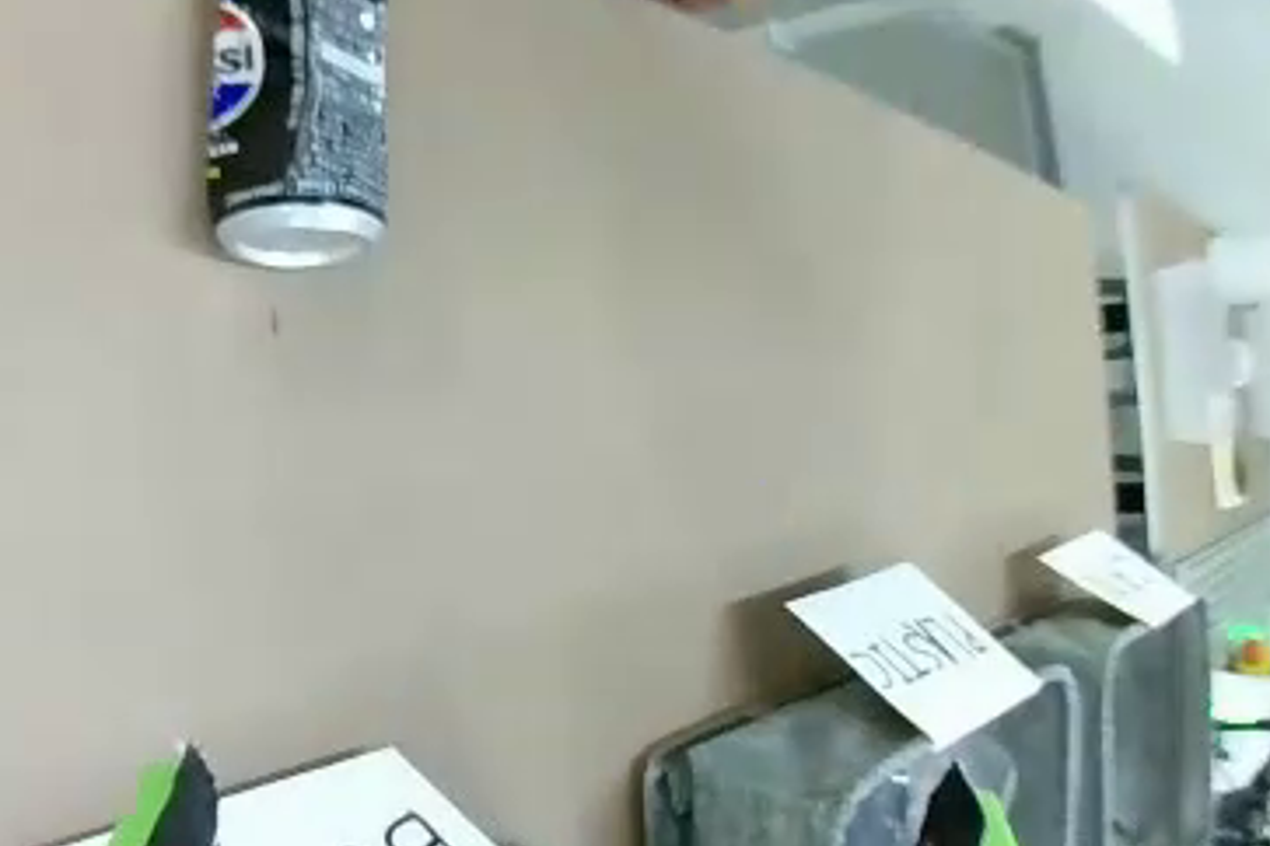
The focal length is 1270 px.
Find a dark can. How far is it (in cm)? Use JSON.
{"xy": [299, 85], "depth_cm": 37.4}
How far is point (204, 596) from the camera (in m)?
0.389
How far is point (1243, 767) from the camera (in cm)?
178.8
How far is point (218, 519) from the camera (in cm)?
39.4
